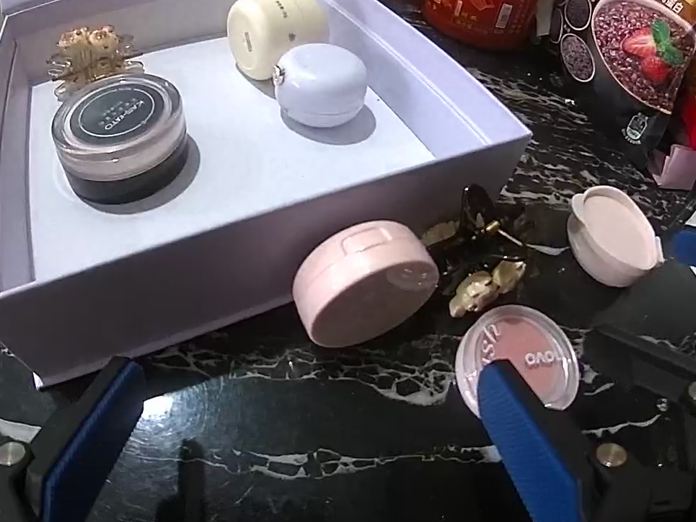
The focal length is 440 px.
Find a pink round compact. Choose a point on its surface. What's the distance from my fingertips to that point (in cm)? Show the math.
Where the fingertips would meet: at (312, 349), depth ~ 13.1 cm
Pink round compact: at (369, 277), depth ~ 13.3 cm
Forward = object depth - fingertip depth = 13.3 - 13.1 = 0.2 cm
Right of the fingertips ~ 1.7 cm
Down from the fingertips ~ -2.2 cm
Straight-line distance = sqrt(forward**2 + right**2 + down**2) = sqrt(0.2**2 + 1.7**2 + (-2.2)**2) = 2.8 cm
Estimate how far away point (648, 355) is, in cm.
10.3
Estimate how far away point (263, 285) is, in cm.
16.0
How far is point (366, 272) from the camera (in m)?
0.13
